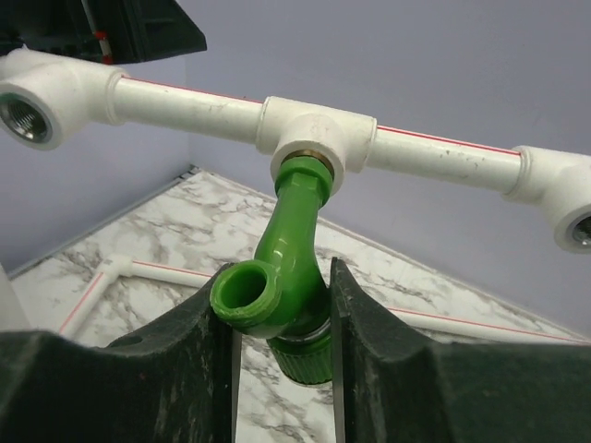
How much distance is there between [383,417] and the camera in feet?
0.183

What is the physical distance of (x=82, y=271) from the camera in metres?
0.581

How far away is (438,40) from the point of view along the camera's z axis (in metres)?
0.513

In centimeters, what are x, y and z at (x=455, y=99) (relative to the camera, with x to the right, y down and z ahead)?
(23.7, -18.8, 54.2)

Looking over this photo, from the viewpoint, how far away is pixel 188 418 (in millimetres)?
73

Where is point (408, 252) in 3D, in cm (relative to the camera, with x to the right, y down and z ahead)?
(22.0, 5.7, 72.4)

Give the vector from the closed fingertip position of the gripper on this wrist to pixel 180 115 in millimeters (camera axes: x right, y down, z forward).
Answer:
(-60, -80, 53)

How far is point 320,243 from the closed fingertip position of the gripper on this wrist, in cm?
57.4

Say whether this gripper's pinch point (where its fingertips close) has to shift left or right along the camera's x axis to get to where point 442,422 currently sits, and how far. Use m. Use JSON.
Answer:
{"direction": "right", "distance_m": 0.020}

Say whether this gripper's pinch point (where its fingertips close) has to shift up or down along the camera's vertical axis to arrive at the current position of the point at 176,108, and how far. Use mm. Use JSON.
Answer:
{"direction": "up", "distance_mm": 84}

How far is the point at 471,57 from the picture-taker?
50.4cm

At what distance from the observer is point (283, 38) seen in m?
0.629

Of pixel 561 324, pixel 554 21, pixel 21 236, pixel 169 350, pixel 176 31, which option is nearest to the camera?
pixel 169 350

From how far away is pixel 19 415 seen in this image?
0.034 metres

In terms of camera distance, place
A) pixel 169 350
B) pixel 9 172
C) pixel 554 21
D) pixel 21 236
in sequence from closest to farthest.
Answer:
pixel 169 350 → pixel 554 21 → pixel 9 172 → pixel 21 236

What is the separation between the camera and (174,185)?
2.726ft

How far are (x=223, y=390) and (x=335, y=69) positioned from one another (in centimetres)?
60.2

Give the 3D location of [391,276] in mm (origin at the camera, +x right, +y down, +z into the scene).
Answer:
(172, 97, 674)

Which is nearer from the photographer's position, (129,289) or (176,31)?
(176,31)

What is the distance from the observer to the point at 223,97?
0.202 m

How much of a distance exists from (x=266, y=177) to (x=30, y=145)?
2.063 ft

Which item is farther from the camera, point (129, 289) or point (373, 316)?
point (129, 289)

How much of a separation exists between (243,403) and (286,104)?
39.5 cm

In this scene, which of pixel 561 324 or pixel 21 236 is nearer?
pixel 21 236

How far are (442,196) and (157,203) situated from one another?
556 mm

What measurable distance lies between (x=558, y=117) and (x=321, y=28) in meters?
0.375

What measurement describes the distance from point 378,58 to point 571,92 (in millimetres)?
267
